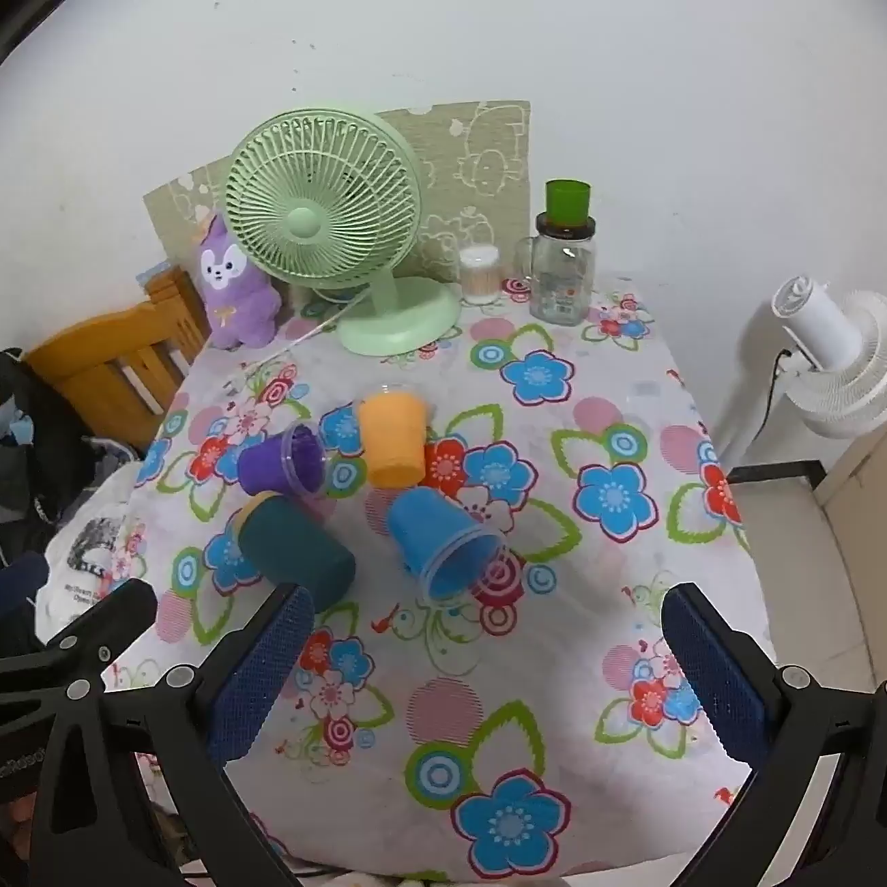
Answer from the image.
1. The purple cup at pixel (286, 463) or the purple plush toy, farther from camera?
The purple plush toy
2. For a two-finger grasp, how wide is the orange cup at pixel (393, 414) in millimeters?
59 mm
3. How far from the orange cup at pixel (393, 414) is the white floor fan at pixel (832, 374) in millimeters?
685 mm
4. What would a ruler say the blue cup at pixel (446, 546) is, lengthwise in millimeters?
90 mm
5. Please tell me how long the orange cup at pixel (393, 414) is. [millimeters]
94 mm
